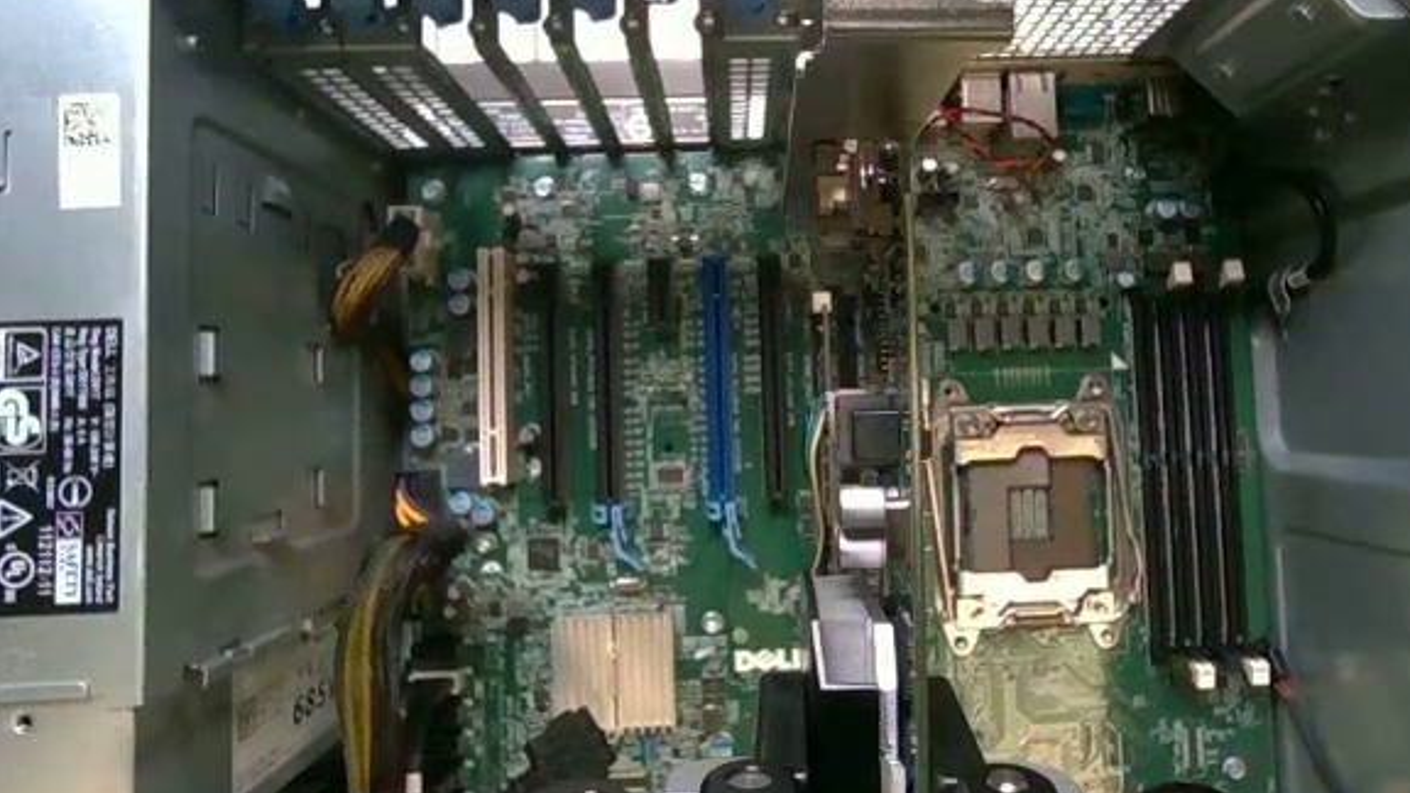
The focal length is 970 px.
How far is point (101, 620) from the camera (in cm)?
20.8
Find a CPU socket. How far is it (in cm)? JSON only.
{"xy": [1034, 517], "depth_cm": 36.4}
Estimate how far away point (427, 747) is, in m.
0.333
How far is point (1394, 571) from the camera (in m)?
0.296
